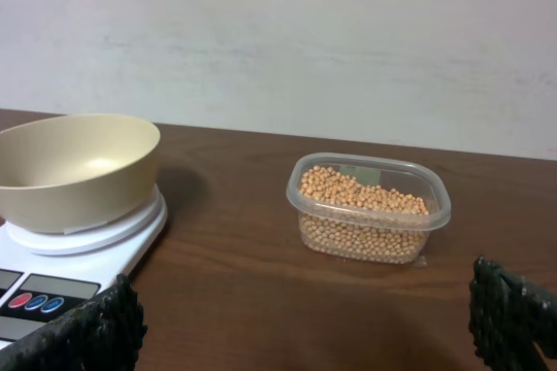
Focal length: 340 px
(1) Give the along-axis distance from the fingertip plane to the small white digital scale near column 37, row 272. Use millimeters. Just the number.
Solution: 155
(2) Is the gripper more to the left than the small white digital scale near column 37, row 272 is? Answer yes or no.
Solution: No
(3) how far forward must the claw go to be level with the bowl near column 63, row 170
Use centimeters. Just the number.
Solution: 27.8
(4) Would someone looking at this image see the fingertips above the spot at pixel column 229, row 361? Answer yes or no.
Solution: Yes
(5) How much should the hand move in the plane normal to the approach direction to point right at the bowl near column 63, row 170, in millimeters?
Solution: left by 267, down by 73
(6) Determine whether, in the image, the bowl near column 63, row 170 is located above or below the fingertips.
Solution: Above
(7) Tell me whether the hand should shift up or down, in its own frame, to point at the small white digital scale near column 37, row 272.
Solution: down
